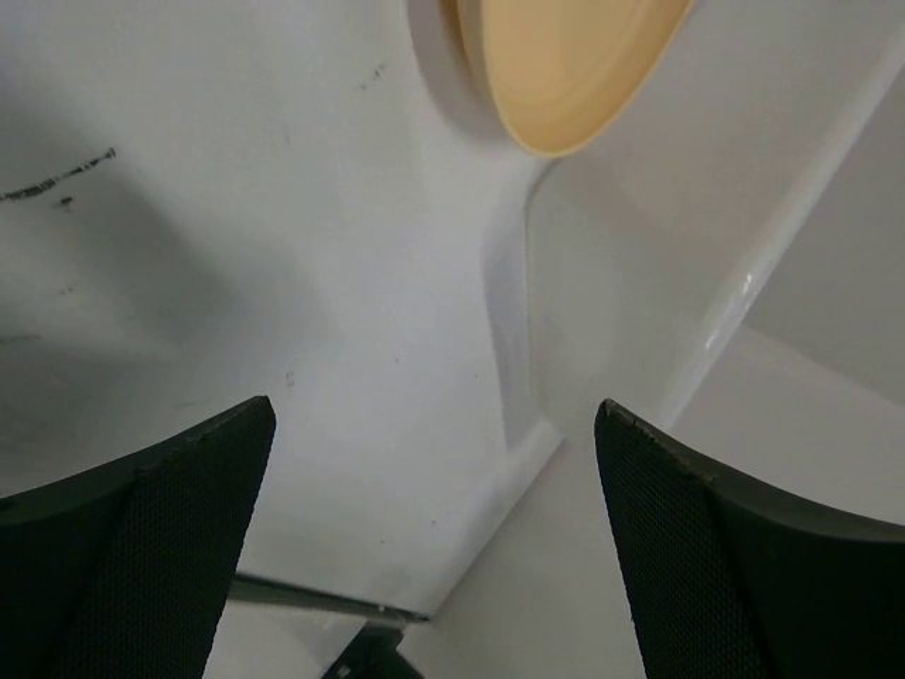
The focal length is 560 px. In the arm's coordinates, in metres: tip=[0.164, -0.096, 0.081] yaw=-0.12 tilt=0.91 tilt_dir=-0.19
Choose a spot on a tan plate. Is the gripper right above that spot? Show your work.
Tan plate: at (557, 64)
Where the gripper would land: (247, 277)
Offset right in the picture ≈ 0.170 m
Offset up in the picture ≈ 0.004 m
Picture right, in the arm's axes = (cos(yaw), sin(yaw)) = (cos(-0.12), sin(-0.12)) = (0.993, -0.120)
Picture up, in the arm's axes = (-sin(yaw), cos(yaw)) = (0.120, 0.993)
Move = offset right × picture right + offset up × picture up = 0.170 × (0.993, -0.120) + 0.004 × (0.120, 0.993) = (0.169, -0.016) m
Target = tip + move = (0.164, -0.096) + (0.169, -0.016) = (0.333, -0.112) m
Distance to move = √(0.169² + (-0.016)²) = 0.170 m
Lined up (within 0.02 m)? 0.170 ≥ 0.02, so no
